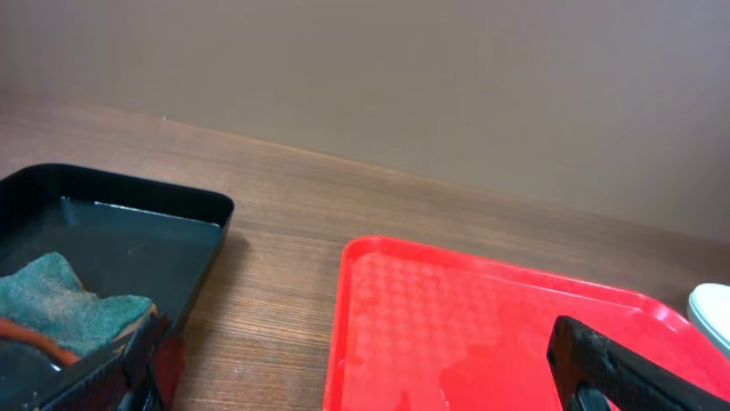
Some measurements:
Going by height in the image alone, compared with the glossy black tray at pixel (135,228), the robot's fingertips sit lower.
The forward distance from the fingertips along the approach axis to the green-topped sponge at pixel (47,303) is 10.7 cm.
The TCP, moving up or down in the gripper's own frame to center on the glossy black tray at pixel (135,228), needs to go 9.7 cm down.
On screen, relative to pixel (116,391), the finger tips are higher.
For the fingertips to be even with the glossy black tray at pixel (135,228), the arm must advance 22.7 cm.
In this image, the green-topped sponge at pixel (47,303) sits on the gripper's left.
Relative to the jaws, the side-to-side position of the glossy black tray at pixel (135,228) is 21.5 cm left.
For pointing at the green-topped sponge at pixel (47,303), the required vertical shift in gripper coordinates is down.
